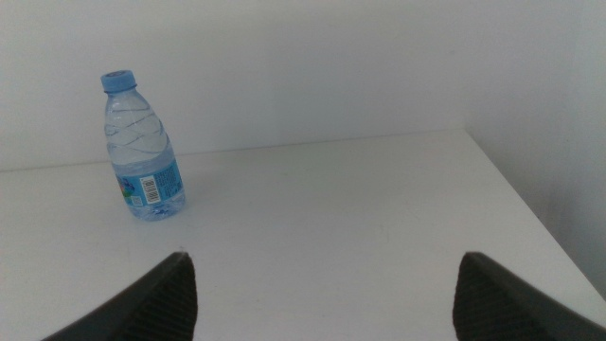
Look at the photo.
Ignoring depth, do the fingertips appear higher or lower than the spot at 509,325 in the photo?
higher
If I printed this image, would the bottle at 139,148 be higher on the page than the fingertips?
yes
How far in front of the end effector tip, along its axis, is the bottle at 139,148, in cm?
33.8
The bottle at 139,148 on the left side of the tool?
yes
